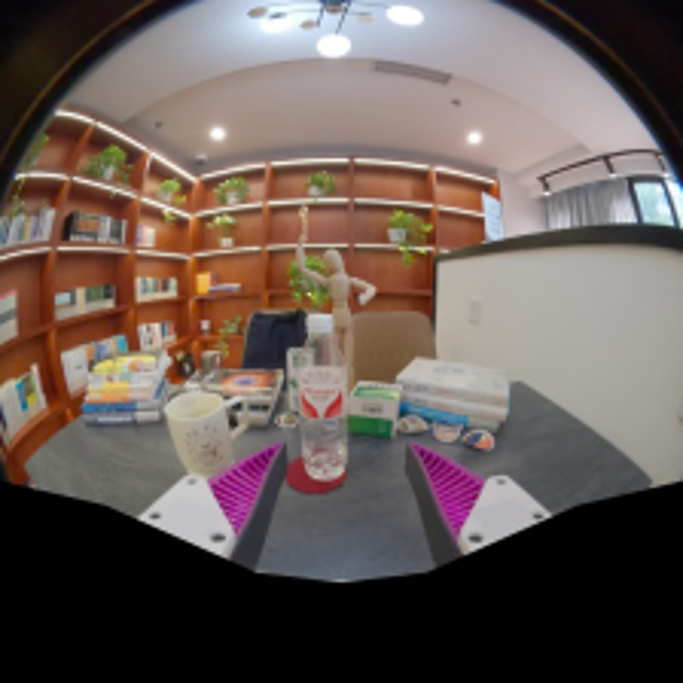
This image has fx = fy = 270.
1. Which one is closer to the lens, the spot at pixel [205, 233] or the spot at pixel [269, 312], in this image? Reply in plain English.
From the camera's viewpoint, the closer of the spot at pixel [205, 233] and the spot at pixel [269, 312] is the spot at pixel [269, 312].
2. Which one is closer to the lens, the spot at pixel [269, 230] or the spot at pixel [324, 388], in this image? Reply in plain English.
From the camera's viewpoint, the closer of the spot at pixel [269, 230] and the spot at pixel [324, 388] is the spot at pixel [324, 388].
3. Which one is closer to the lens, the spot at pixel [419, 410] or the spot at pixel [306, 254], in this image? Reply in plain English.
From the camera's viewpoint, the closer of the spot at pixel [419, 410] and the spot at pixel [306, 254] is the spot at pixel [419, 410].
4. Based on this photo, what's the distance between the spot at pixel [269, 312] and the spot at pixel [324, 388]? Reply in plain English.
The estimated distance from the spot at pixel [324, 388] to the spot at pixel [269, 312] is 0.91 meters.
